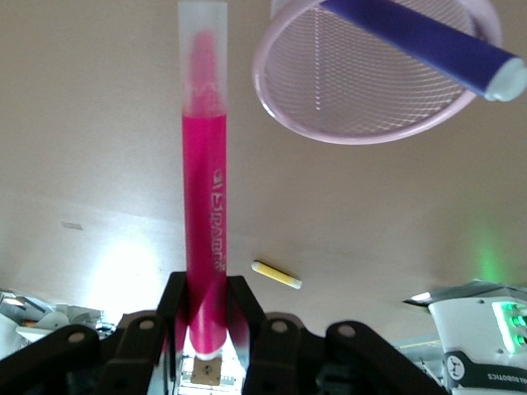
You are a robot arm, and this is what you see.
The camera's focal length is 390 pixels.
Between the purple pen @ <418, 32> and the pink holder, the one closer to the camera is the purple pen.
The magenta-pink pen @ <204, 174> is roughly 0.6 in across.
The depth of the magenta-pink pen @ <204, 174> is 5.0 in.
